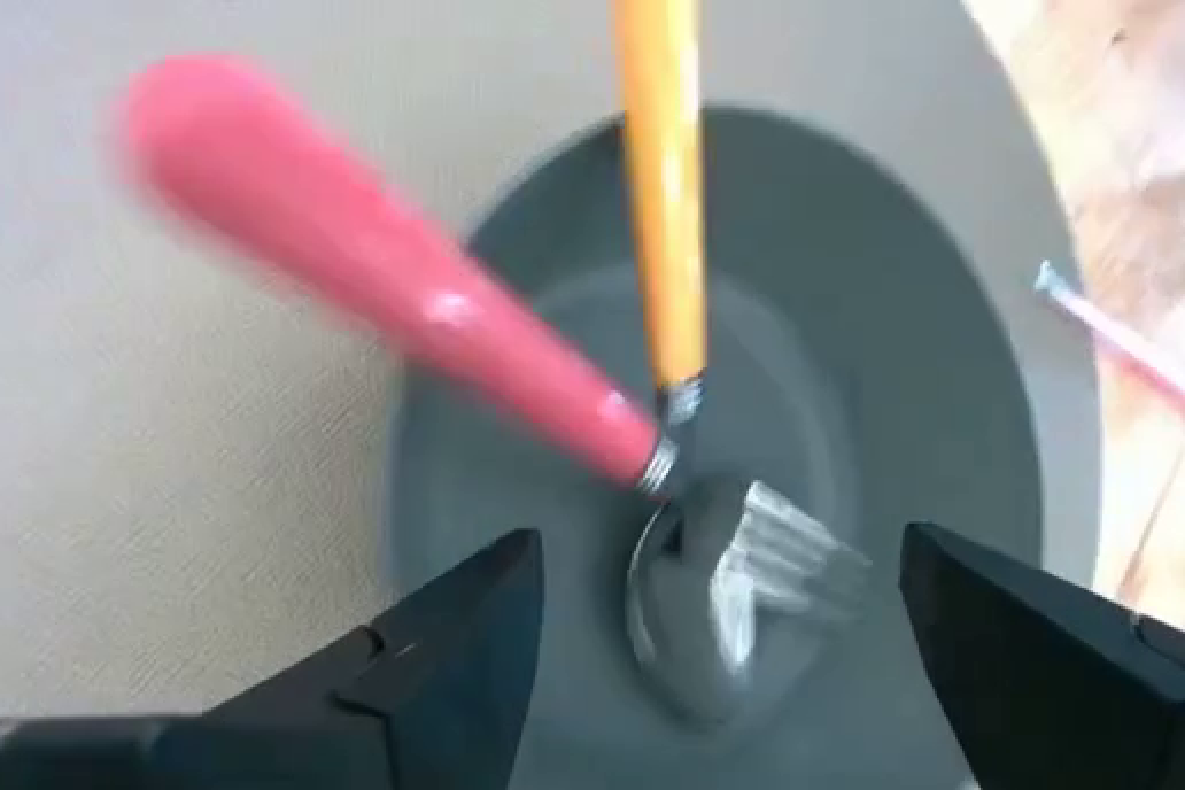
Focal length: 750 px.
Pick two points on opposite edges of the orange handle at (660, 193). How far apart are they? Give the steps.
True span: about 1.2 cm
Opposite edges: (632, 194), (698, 192)
Span in pixels = sqrt((698 - 632)^2 + (194 - 192)^2) = 66 px
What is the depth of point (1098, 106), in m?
0.331
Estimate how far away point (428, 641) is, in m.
0.071
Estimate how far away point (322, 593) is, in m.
0.160
